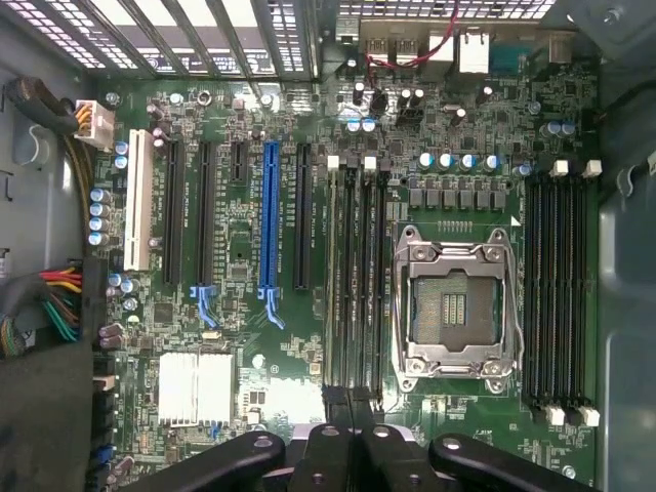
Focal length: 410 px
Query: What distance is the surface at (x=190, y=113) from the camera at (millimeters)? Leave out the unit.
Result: 258
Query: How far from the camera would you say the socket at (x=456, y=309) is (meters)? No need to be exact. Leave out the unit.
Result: 0.25
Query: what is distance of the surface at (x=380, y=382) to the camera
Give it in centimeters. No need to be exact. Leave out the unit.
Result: 25
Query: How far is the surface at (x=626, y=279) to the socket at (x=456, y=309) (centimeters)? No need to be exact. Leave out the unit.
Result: 10
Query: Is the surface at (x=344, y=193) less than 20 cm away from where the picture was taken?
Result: No.
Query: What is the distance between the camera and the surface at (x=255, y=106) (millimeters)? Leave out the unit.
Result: 259
